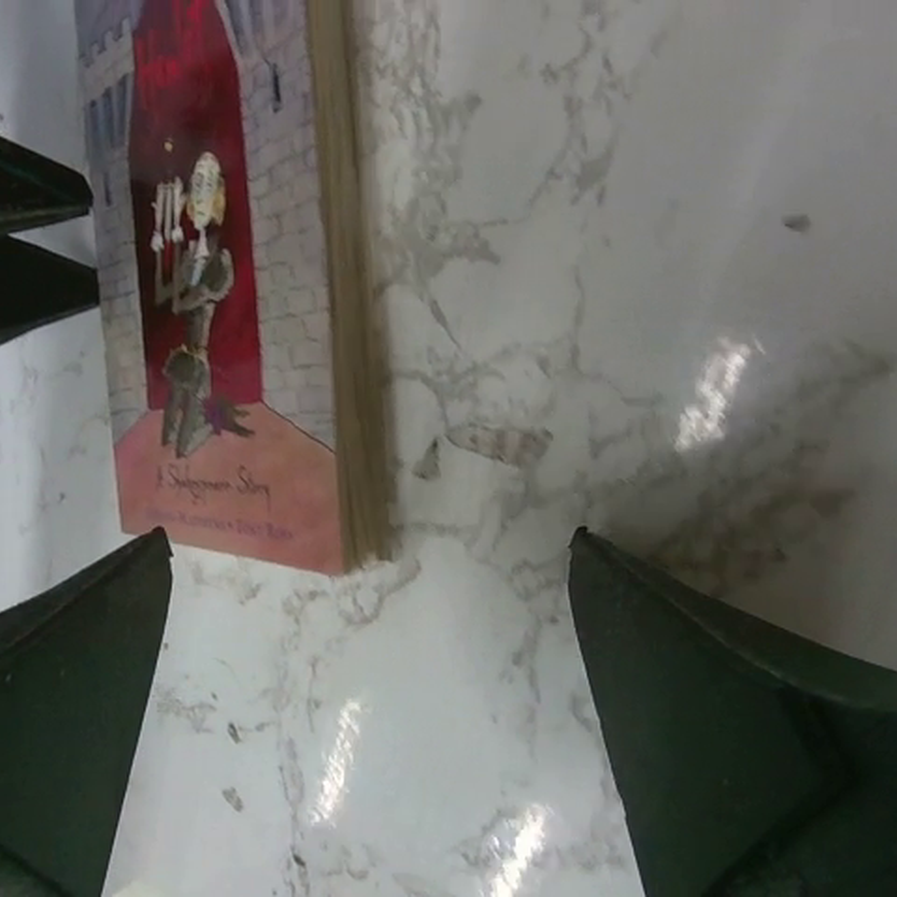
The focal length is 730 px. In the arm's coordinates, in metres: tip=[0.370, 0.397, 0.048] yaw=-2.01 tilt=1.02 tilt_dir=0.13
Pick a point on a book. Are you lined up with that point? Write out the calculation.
Book: at (217, 101)
Going straight down, the gripper lands at: (462, 531)
Gap right in the image ~ -0.070 m
Gap up in the image ~ 0.114 m
Image right, in the arm's axes = (cos(yaw), sin(yaw)) = (cos(-2.01), sin(-2.01)) = (-0.425, -0.905)
Image up, in the arm's axes = (-sin(yaw), cos(yaw)) = (0.905, -0.425)
Move = gap right * image right + gap up * image up = -0.070 * (-0.425, -0.905) + 0.114 * (0.905, -0.425) = (0.133, 0.015) m
Goal = tip + move = (0.370, 0.397) + (0.133, 0.015) = (0.503, 0.412) m
Distance to move = sqrt(0.133**2 + 0.015**2) = 0.134 m
Lined up (within 0.02 m)? 0.134 >= 0.02, so no
